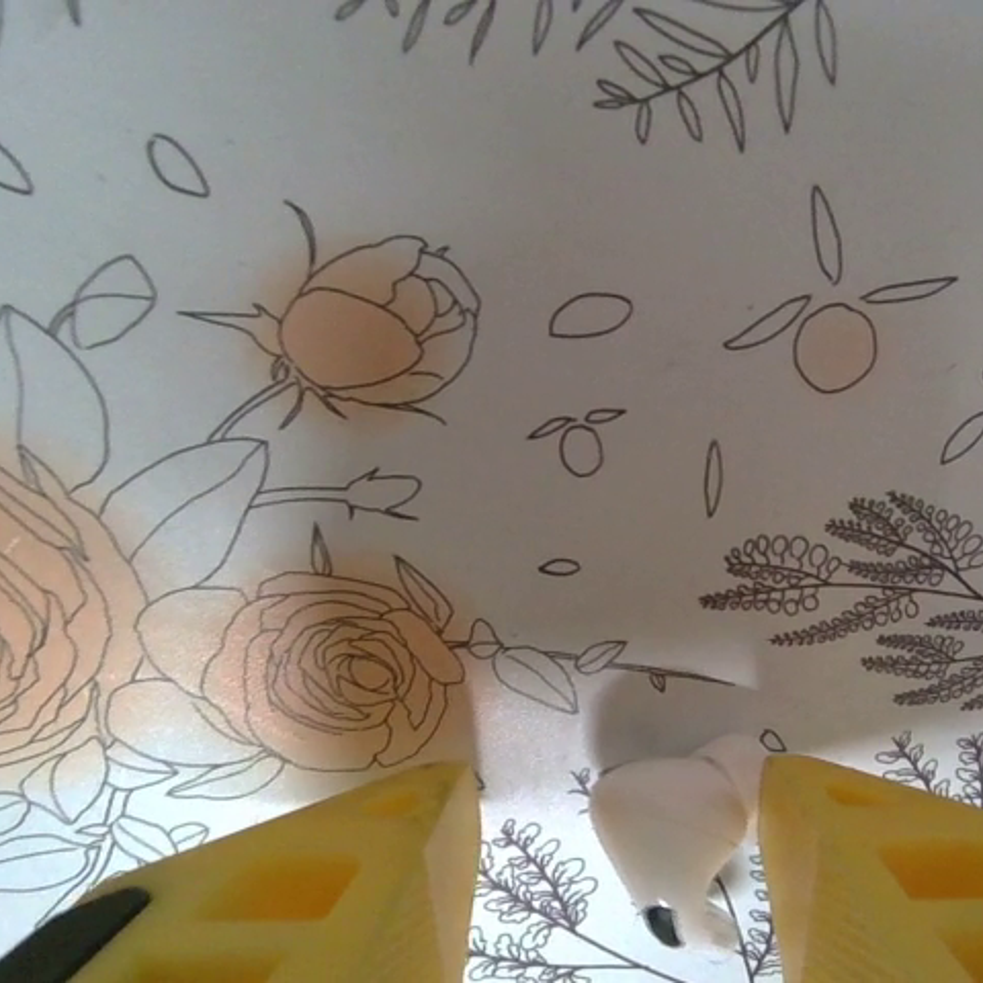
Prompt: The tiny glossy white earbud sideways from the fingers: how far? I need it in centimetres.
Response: That's 0.7 centimetres right.

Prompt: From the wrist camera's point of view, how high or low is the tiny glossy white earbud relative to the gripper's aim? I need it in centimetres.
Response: 0.4 centimetres down.

